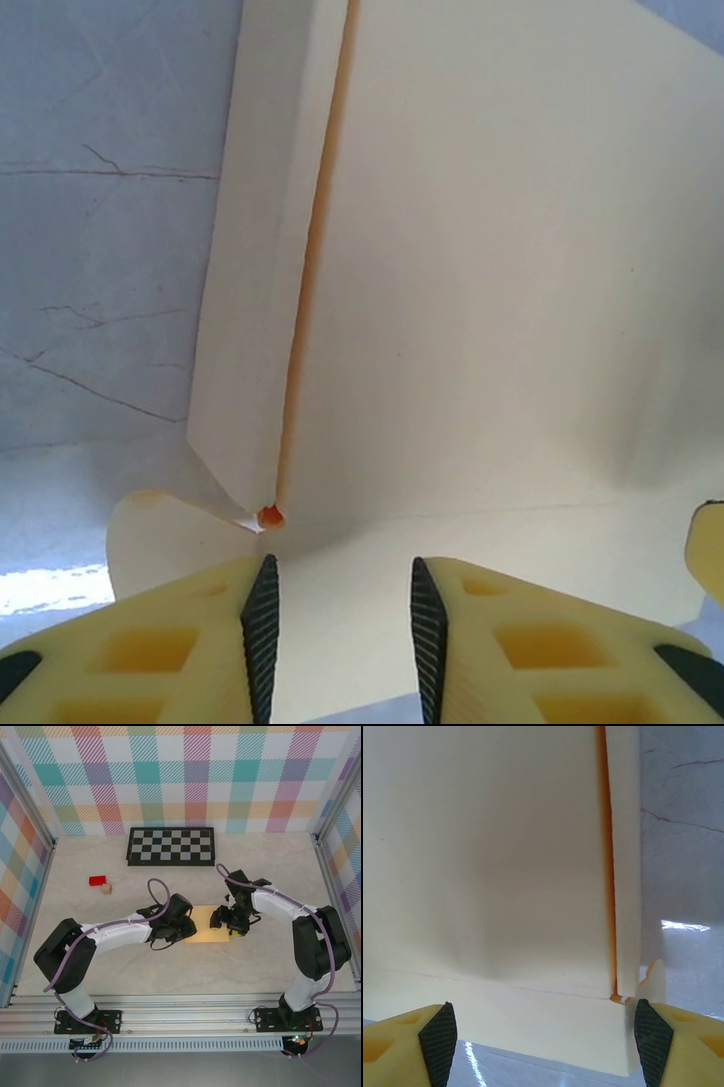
- Operator question: how far should I jog the arm left/right and up/down to center on the paper box @ [530, 272]? Answer in cm. Round it. Don't use digits.
- Right by four centimetres, up by four centimetres.
- Along the approach direction, how far is the paper box @ [530, 272] past the fingertips? Answer in cm. Round it. Don't use digits.
- Five centimetres.
